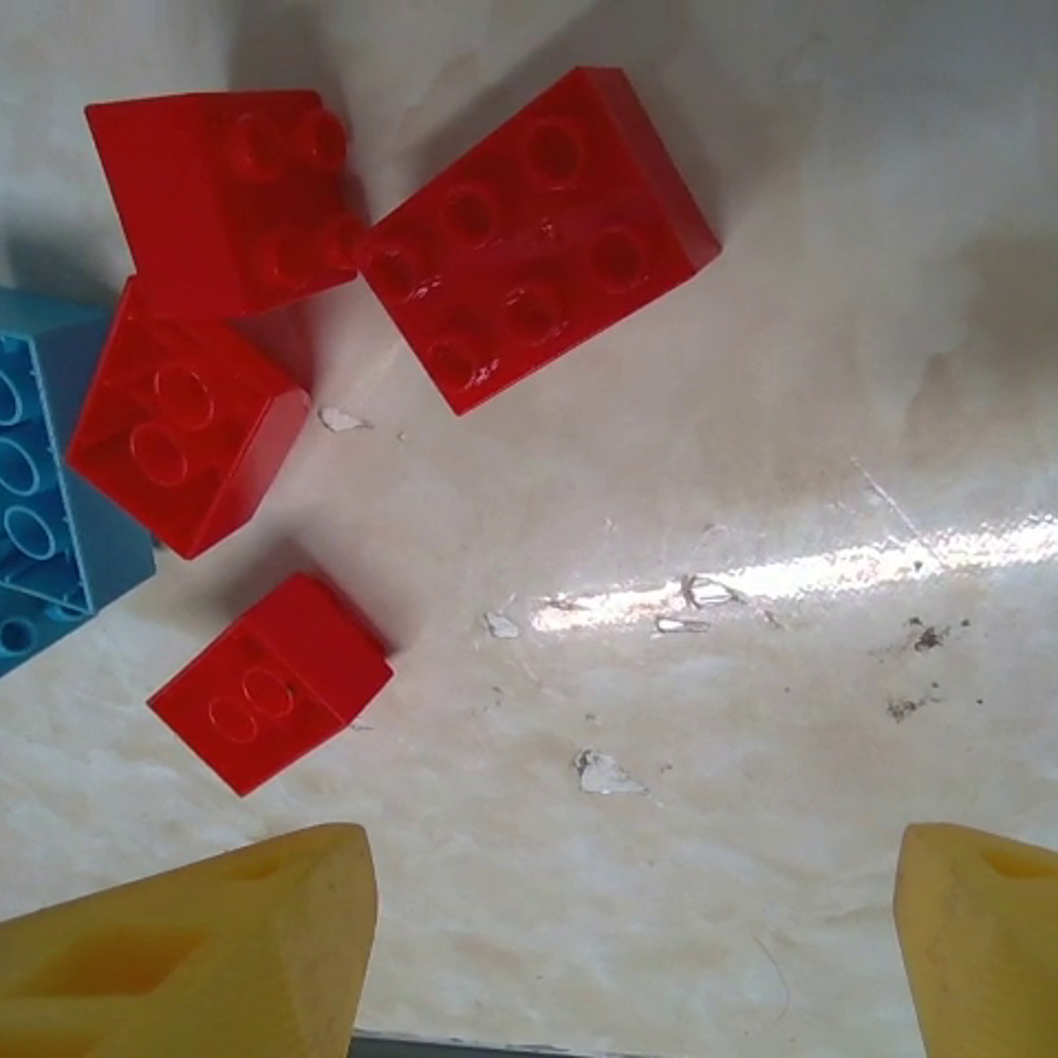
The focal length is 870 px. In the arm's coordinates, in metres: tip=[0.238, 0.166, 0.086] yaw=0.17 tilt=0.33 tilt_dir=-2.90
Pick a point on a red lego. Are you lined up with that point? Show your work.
Red lego: at (565, 221)
Spot straight below the gripper: (771, 544)
Offset right in the image ~ -0.030 m
Offset up in the image ~ 0.058 m
Image right, in the arm's axes = (cos(yaw), sin(yaw)) = (cos(0.17), sin(0.17)) = (0.986, 0.169)
Image up, in the arm's axes = (-sin(yaw), cos(yaw)) = (-0.169, 0.986)
Move = offset right * image right + offset up * image up = -0.030 * (0.986, 0.169) + 0.058 * (-0.169, 0.986) = (-0.039, 0.052) m
Goal = tip + move = (0.238, 0.166) + (-0.039, 0.052) = (0.199, 0.218) m
Length of the move = sqrt((-0.039)**2 + 0.052**2) = 0.065 m
Lined up (within 0.02 m)? 0.065 >= 0.02, so no
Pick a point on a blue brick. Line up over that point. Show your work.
Blue brick: at (9, 358)
Spot straight below the gripper: (771, 544)
Offset right in the image ~ -0.147 m
Offset up in the image ~ 0.029 m
Image right, in the arm's axes = (cos(yaw), sin(yaw)) = (cos(0.17), sin(0.17)) = (0.986, 0.169)
Image up, in the arm's axes = (-sin(yaw), cos(yaw)) = (-0.169, 0.986)
Move = offset right * image right + offset up * image up = -0.147 * (0.986, 0.169) + 0.029 * (-0.169, 0.986) = (-0.150, 0.004) m
Goal = tip + move = (0.238, 0.166) + (-0.150, 0.004) = (0.088, 0.170) m
Length of the move = sqrt((-0.150)**2 + 0.004**2) = 0.150 m
Lined up to begin with (within 0.02 m)? 0.150 >= 0.02, so no
